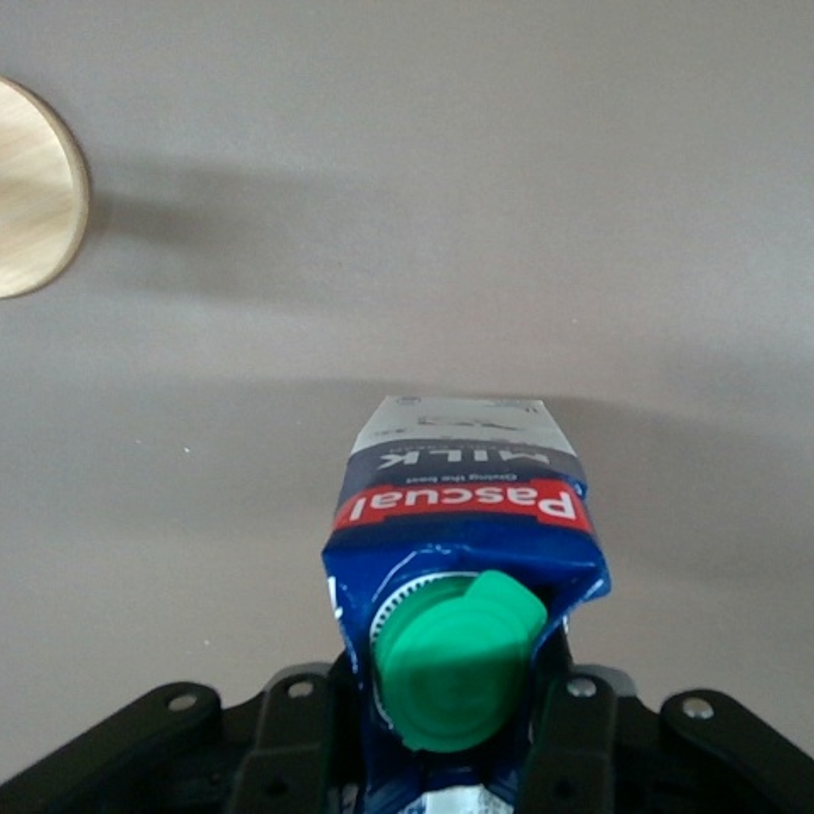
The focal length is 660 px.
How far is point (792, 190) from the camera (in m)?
0.39
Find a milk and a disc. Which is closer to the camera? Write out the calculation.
Milk: at (467, 507), depth ~ 14.7 cm
Disc: at (11, 204), depth ~ 36.7 cm
Comparison: 14.7 < 36.7
Closer: milk
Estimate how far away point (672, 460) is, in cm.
41.5
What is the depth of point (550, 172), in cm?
38.3
